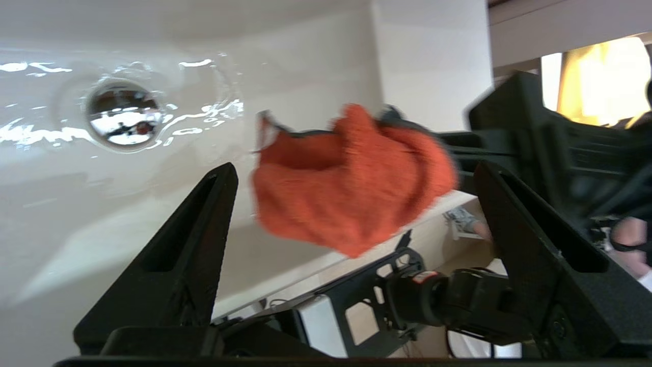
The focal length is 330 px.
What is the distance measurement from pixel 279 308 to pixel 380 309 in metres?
0.184

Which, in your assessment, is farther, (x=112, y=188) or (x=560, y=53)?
(x=560, y=53)

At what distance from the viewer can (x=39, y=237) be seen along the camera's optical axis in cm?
34.3

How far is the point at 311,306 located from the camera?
1.585 ft

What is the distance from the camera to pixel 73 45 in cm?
35.9

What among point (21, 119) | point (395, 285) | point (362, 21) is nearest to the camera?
point (21, 119)

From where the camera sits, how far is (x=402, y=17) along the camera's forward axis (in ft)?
1.787

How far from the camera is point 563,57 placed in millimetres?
922

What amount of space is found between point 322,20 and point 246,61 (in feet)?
0.383

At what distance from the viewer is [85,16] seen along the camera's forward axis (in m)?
0.335

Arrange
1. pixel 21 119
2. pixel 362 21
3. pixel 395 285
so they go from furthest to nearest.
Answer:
pixel 395 285 → pixel 362 21 → pixel 21 119

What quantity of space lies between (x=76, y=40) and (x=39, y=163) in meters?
0.138

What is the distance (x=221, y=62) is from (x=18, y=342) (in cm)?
37.5

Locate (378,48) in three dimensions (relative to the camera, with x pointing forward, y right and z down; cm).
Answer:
(44.3, 7.1, -18.9)

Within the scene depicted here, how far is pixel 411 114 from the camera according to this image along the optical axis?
0.563 metres

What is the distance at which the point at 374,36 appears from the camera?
43.9 centimetres

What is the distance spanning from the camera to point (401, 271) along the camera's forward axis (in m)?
0.578

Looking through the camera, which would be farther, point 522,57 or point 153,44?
point 522,57

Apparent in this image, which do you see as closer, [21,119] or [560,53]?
[21,119]

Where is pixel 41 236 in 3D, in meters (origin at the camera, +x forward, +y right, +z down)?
(0.344, -0.296, 0.048)

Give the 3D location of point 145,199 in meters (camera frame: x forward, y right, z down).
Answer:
(0.398, -0.217, 0.012)

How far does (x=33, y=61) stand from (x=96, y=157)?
0.111m

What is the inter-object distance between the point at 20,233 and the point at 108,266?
8.6cm
